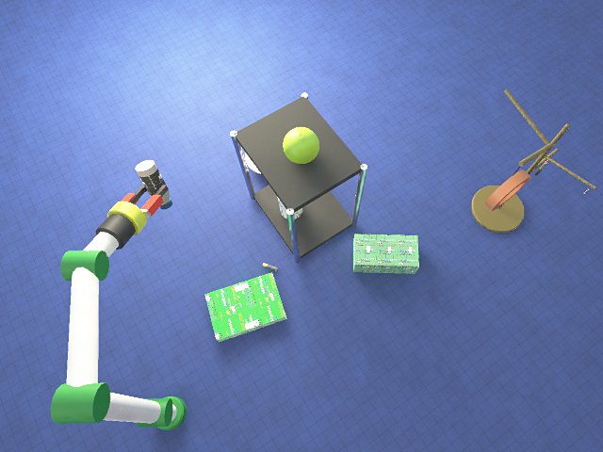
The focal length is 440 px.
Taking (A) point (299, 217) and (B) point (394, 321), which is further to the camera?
(A) point (299, 217)

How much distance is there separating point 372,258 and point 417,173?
0.344m

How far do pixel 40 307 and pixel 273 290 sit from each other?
0.632 metres

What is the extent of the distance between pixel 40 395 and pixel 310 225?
808 mm

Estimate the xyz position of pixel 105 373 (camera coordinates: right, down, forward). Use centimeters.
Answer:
(-49.5, 37.4, 115.7)

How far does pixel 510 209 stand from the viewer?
4.180 feet

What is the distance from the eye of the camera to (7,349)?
1.192 m

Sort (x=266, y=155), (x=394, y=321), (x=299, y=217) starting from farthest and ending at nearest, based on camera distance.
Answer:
(x=299, y=217) → (x=394, y=321) → (x=266, y=155)

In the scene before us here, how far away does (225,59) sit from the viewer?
1.557 metres

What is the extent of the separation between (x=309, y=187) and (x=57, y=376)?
2.653ft

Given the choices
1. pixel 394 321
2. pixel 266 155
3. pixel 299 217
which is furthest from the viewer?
pixel 299 217

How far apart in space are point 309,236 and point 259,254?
0.150m

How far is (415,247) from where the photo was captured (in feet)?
3.893

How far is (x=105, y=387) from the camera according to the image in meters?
0.708

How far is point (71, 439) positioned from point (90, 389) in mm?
547

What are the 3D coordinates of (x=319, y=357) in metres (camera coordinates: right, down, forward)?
(0.049, 0.339, 1.147)

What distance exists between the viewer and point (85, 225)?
1325mm

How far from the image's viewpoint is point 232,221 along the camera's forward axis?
131.1 cm

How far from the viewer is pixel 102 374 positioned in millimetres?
1156

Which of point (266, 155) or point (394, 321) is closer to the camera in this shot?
point (266, 155)

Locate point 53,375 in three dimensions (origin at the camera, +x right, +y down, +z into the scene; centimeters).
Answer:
(-62.7, 37.8, 116.1)

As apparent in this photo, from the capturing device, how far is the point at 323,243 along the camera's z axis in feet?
4.159
